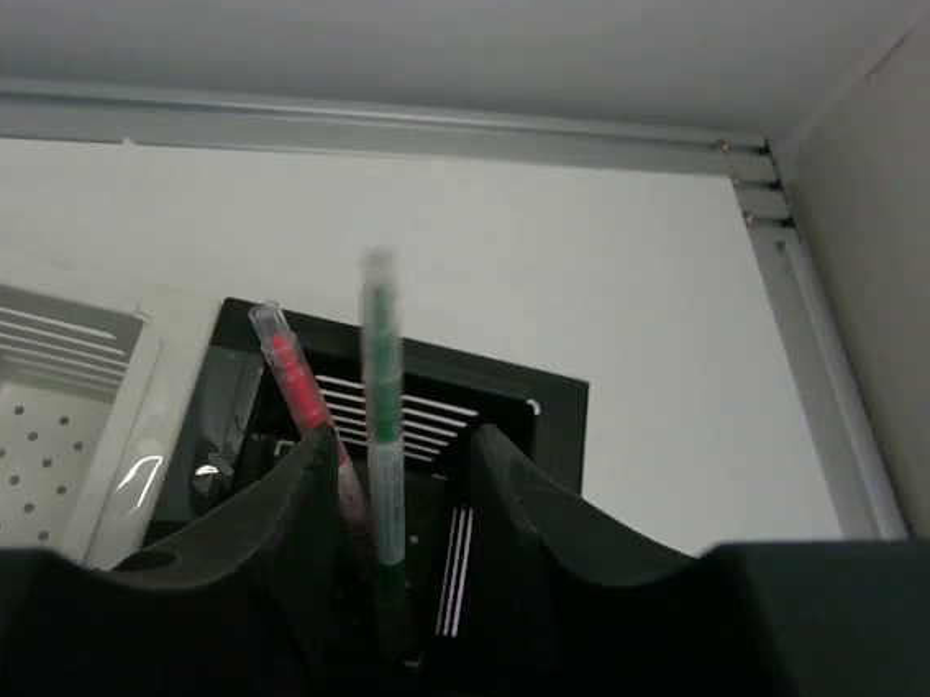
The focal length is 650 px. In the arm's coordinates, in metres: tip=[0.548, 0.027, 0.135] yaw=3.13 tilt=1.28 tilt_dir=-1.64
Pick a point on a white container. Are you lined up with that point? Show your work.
White container: at (38, 381)
Where the gripper would land if lowered vertically: (347, 533)
Error right in the image ≈ -0.123 m
Error up in the image ≈ 0.048 m
Image right, in the arm's axes = (cos(yaw), sin(yaw)) = (cos(3.13), sin(3.13)) = (-1.000, 0.012)
Image up, in the arm's axes = (-sin(yaw), cos(yaw)) = (-0.012, -1.000)
Move = error right × image right + error up × image up = -0.123 × (-1.000, 0.012) + 0.048 × (-0.012, -1.000) = (0.122, -0.049) m
Goal = tip + move = (0.548, 0.027) + (0.122, -0.049) = (0.670, -0.022) m
Length of the move = √(0.122² + (-0.049)²) = 0.131 m
Lined up (within 0.02 m)? 0.131 ≥ 0.02, so no
